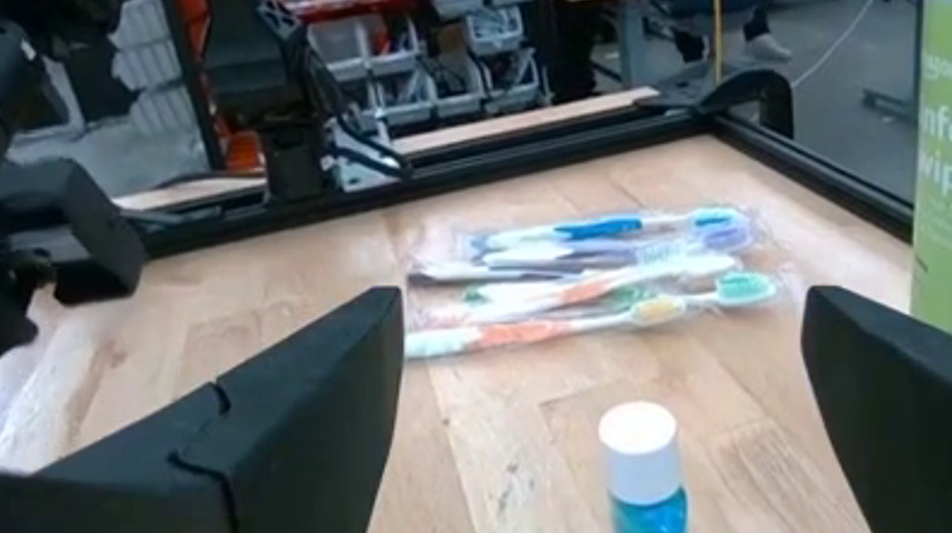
the white cap located at column 638, row 428_width: 0.02 m
proximity winner the white cap located at column 638, row 428 vs the toothbrush located at column 746, row 289: the white cap
